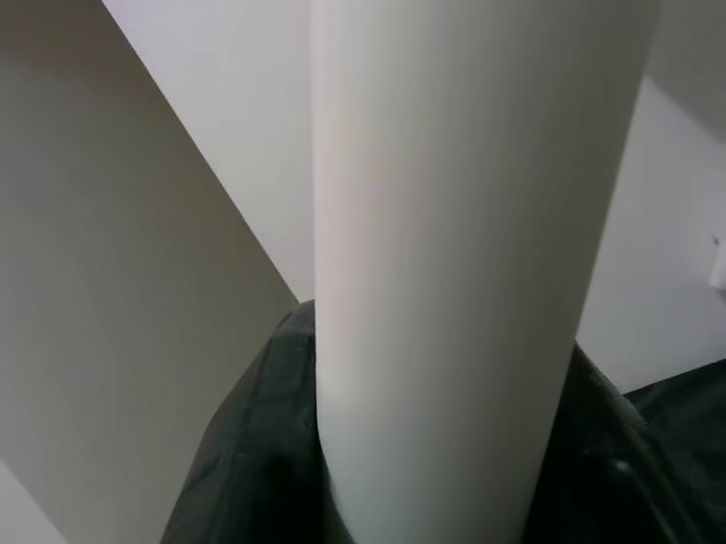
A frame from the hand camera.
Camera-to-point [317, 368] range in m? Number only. 0.062
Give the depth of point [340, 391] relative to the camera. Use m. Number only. 0.057
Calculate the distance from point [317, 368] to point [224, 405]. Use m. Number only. 0.014
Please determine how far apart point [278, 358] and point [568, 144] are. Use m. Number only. 0.047
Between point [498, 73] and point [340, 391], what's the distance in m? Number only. 0.041
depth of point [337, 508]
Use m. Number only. 0.059
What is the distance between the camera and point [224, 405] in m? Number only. 0.063
